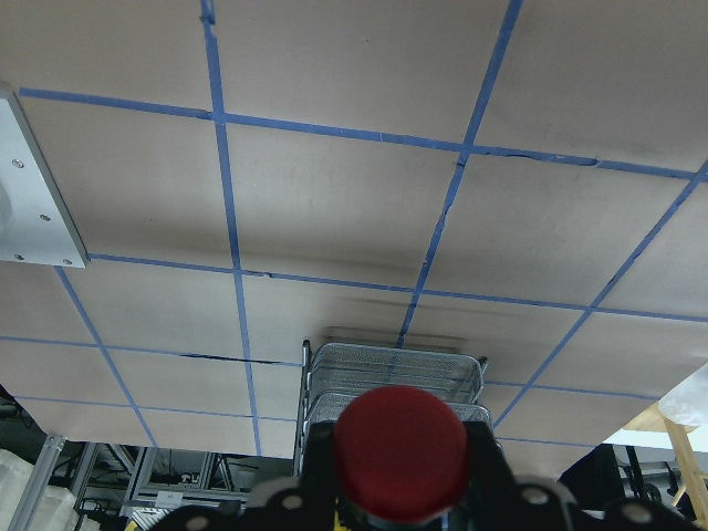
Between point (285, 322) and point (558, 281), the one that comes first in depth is point (558, 281).
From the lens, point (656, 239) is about 0.581 metres away.
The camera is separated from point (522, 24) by 0.403 metres.
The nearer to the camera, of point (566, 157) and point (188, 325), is point (566, 157).
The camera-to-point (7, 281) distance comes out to 0.709 metres.
